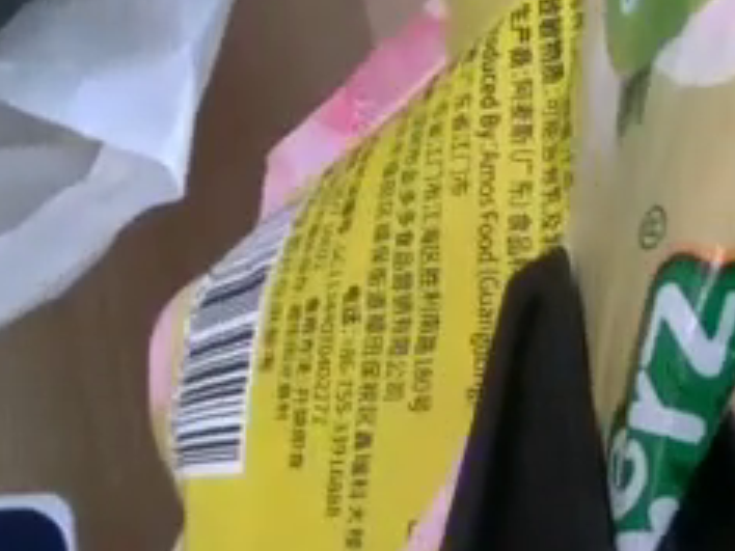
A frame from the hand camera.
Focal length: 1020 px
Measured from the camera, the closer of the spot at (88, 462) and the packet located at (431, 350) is the packet located at (431, 350).
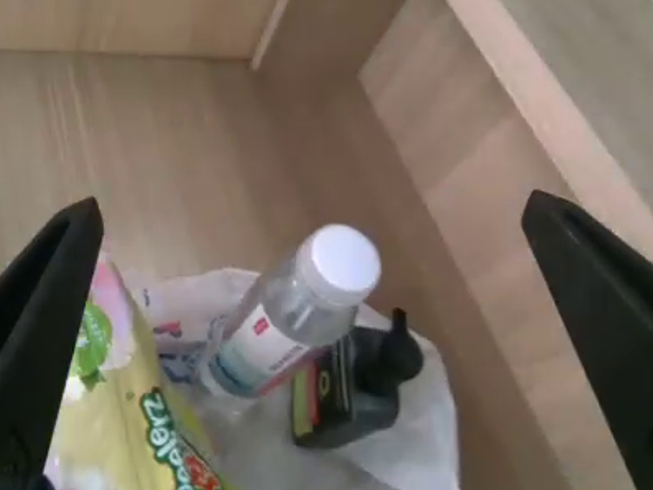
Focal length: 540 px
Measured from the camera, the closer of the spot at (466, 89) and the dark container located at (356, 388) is the dark container located at (356, 388).
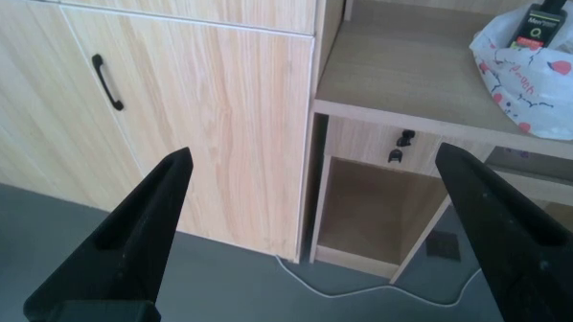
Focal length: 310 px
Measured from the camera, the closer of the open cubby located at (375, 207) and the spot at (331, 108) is the spot at (331, 108).
